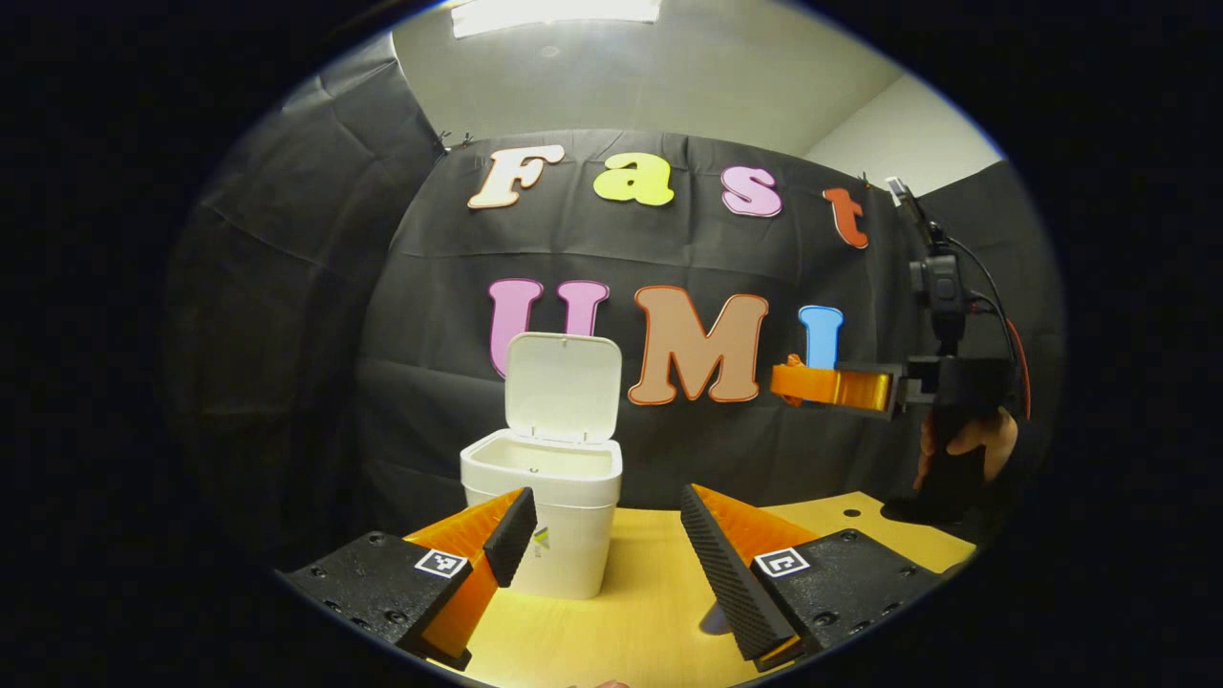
(1) Express, in the camera's frame, the shift needed to bring the white desktop bin at (554, 455) to the location of the lid at (562, 366): left/right, up/down, forward/back. Measure in inches. No need to be exact.
Solution: 1 inch to the right, then 7 inches up, then 0 inches back
(2) Is the lid at (562, 366) narrow enough for a 3 inches grip?
Solution: nope
